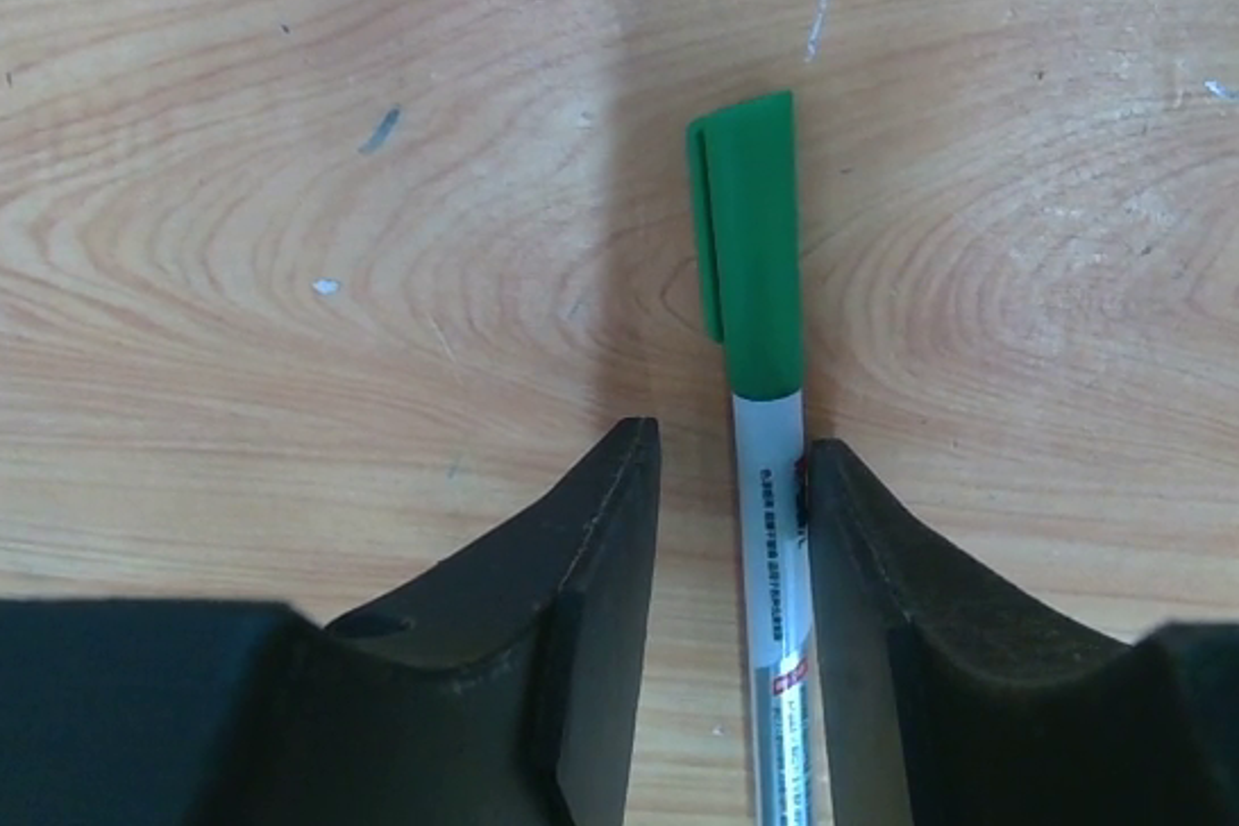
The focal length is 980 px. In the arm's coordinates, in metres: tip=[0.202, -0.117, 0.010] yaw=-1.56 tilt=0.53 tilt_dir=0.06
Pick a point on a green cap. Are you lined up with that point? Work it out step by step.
Green cap: at (740, 146)
Where the gripper would land: (729, 454)
Offset right in the image ~ 0.002 m
Offset up in the image ~ 0.047 m
Image right, in the arm's axes = (cos(yaw), sin(yaw)) = (cos(-1.56), sin(-1.56)) = (0.011, -1.000)
Image up, in the arm's axes = (-sin(yaw), cos(yaw)) = (1.000, 0.011)
Move = offset right * image right + offset up * image up = 0.002 * (0.011, -1.000) + 0.047 * (1.000, 0.011) = (0.047, -0.001) m
Goal = tip + move = (0.202, -0.117) + (0.047, -0.001) = (0.249, -0.118) m
Distance to move = sqrt(0.047**2 + (-0.001)**2) = 0.047 m
Lined up (within 0.02 m)? 0.047 >= 0.02, so no
